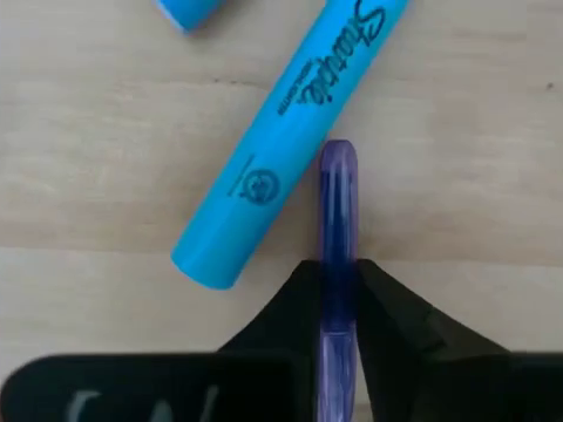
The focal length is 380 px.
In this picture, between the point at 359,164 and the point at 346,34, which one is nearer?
the point at 346,34

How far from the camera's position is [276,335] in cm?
6.4

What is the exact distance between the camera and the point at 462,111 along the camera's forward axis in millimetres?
106

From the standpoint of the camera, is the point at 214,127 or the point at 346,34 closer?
the point at 346,34

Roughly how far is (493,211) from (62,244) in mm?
126

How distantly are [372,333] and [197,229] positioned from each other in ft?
0.16

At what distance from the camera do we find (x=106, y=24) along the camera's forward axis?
4.05 inches

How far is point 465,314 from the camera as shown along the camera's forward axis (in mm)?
114

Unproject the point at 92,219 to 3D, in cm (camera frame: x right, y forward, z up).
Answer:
(-5.3, 10.9, -0.3)

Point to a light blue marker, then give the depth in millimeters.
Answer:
[283,140], 89 millimeters

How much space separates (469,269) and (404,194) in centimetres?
3.2

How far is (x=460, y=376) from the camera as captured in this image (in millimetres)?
45

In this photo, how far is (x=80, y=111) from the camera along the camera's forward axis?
106 mm

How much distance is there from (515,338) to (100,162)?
13.6 cm

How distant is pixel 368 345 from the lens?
0.08m

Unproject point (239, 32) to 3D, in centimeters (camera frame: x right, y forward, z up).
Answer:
(-1.1, 10.3, 4.8)

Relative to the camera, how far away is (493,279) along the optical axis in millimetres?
113

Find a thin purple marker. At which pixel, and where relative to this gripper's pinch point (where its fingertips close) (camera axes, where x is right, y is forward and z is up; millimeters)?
(336,223), offset (-2, -8, 17)
